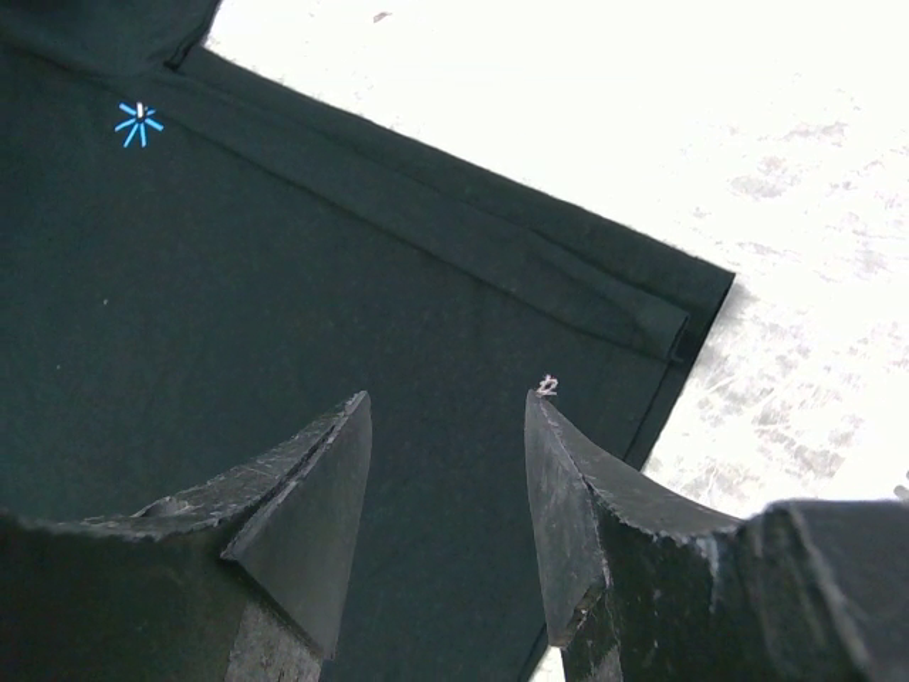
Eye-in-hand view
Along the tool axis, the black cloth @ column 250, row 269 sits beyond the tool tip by 20.8 centimetres.
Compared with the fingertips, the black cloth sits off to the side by 14.9 centimetres left.
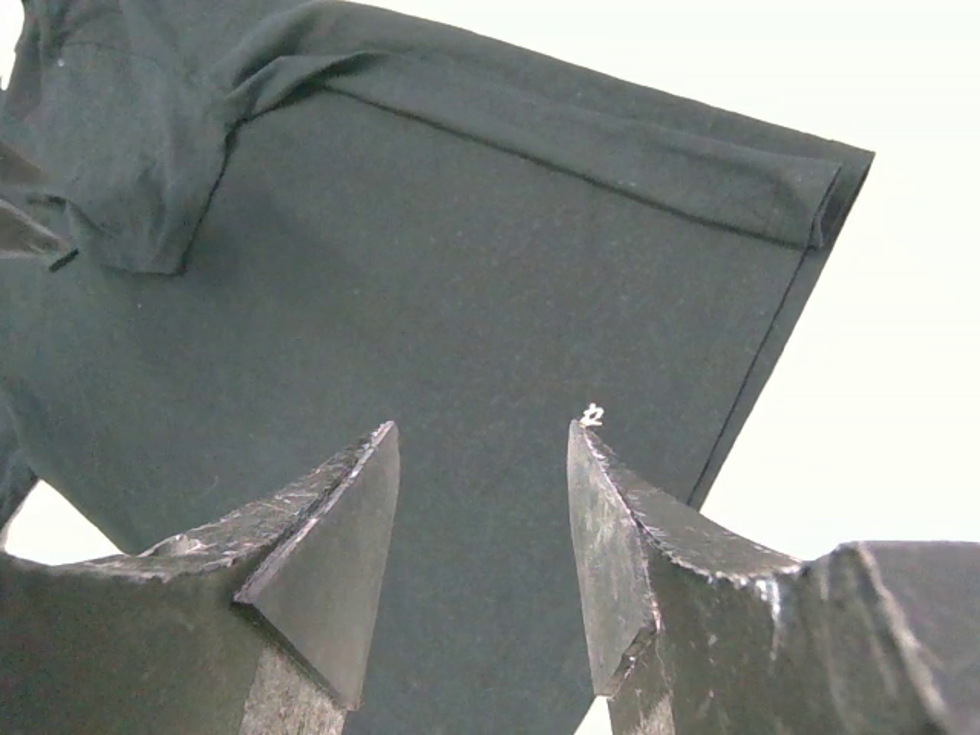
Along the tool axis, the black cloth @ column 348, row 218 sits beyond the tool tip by 25.0 centimetres.
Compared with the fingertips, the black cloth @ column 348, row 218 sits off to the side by 10.0 centimetres left.
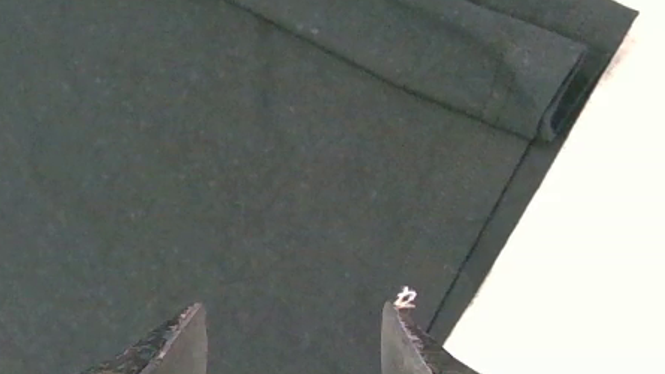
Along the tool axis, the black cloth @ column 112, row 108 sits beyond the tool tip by 14.6 centimetres.
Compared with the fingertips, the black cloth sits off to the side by 9.0 centimetres left.
